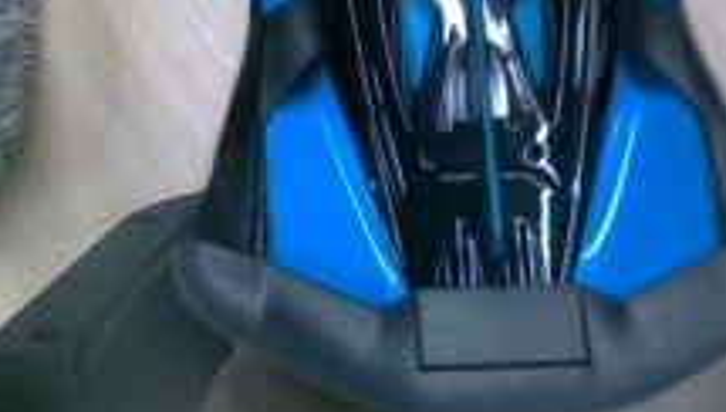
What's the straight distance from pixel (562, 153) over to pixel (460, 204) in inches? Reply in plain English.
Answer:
0.5 in
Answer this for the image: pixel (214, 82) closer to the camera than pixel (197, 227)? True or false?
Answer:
False
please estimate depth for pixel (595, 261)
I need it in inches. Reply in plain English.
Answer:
It's roughly 3.2 in from the lens.
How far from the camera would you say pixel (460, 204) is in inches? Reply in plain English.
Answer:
3.4 in.
